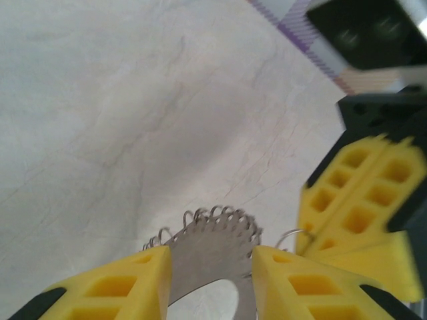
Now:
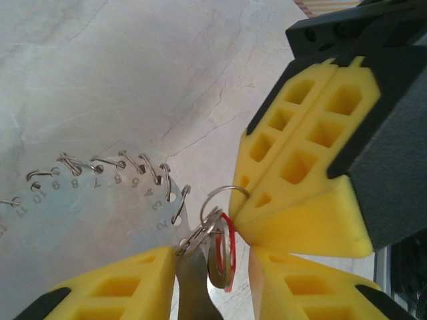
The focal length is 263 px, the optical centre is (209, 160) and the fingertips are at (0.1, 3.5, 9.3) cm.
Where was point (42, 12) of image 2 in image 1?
[153, 110]
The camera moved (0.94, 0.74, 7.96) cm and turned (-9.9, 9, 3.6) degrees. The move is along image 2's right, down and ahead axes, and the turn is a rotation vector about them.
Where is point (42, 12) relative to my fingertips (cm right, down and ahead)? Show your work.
In image 1: (153, 110)
Lens distortion: small
With the camera's turn undone = (153, 110) rotated by (9.9, -9, -3.6) degrees = (99, 62)
Parallax in x = 99 - 42 = 57 px
Pixels from centre = 99 - 209 = -110 px
Depth = (focal length * move right - pixels from centre * move ahead) / parallax = (263 * 0.94 - (-110) * 7.96) / 57 = (247.22 - (-875.6)) / 57 = 1122.82 / 57 = 19.7 cm
Right of the camera ~ -12.8 cm
Down from the camera ~ -11.3 cm
Offset = (right, down, depth) - fingertips = (-12.8, -11.3, 19.7) - (0.1, 3.5, 9.3) = (-12.9, -14.8, 10.4) cm
Is that point where the fingertips would close? no
